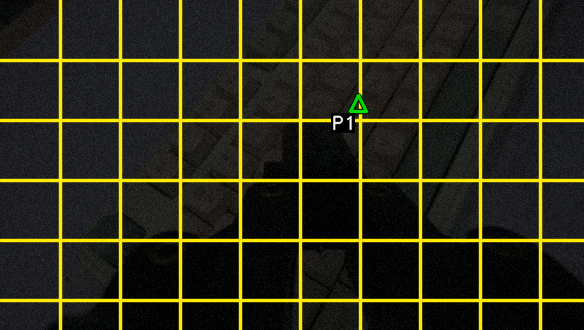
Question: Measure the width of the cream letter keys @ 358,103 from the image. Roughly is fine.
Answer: 16 millimetres

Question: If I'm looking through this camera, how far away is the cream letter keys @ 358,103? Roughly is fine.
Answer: 144 millimetres

